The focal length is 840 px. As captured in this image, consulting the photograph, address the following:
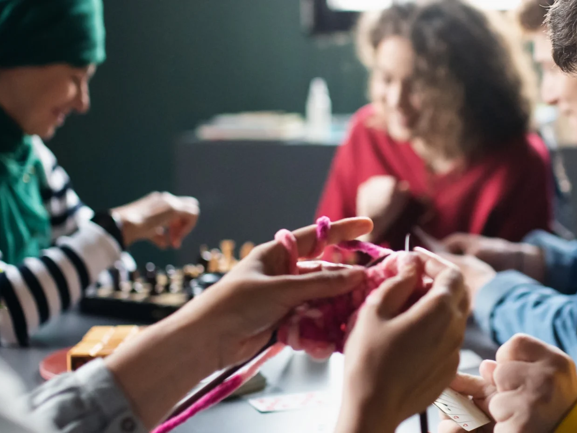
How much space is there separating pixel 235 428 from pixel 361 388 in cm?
46

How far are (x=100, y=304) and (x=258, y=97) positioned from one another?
98.3 inches

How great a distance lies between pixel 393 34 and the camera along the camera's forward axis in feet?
8.47

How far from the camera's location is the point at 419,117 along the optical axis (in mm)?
2584

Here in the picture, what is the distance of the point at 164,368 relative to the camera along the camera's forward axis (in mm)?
813

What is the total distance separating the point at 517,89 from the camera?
2574mm

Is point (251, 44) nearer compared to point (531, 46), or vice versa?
point (531, 46)

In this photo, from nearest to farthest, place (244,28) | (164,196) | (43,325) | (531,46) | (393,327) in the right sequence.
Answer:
(393,327) → (43,325) → (164,196) → (531,46) → (244,28)

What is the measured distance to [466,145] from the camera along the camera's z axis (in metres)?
2.61

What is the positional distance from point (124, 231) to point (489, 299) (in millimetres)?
870

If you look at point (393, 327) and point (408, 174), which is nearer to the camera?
point (393, 327)

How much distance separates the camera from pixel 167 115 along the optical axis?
14.0 ft

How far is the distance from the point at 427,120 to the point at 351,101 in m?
1.52

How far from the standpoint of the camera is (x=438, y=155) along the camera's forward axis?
8.73ft

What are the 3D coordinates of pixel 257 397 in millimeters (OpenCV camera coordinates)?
(-44, 262, 1223)

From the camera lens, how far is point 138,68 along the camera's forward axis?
421 centimetres

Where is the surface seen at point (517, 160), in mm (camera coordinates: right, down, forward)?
(722, -178, 2599)

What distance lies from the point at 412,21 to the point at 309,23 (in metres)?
1.40

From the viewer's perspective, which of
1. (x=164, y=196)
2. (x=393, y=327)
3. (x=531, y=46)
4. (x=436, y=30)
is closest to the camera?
(x=393, y=327)

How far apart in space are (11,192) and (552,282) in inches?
49.1

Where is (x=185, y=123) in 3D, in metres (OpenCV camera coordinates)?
(-0.51, -0.46, 4.26)

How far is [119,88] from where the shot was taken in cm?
424

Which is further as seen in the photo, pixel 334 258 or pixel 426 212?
pixel 426 212
